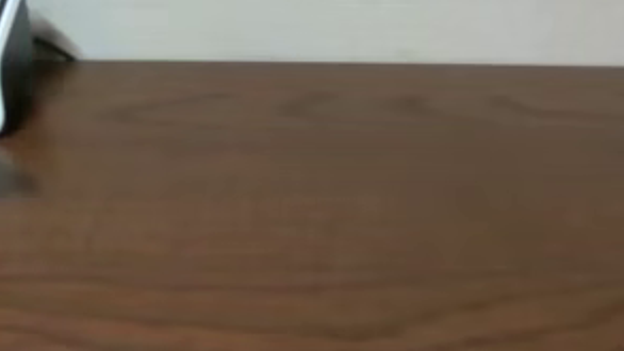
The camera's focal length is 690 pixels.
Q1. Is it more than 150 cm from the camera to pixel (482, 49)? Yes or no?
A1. No

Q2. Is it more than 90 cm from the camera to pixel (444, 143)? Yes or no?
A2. No

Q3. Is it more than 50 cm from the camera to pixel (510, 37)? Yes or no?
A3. Yes

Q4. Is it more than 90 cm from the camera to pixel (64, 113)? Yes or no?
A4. No

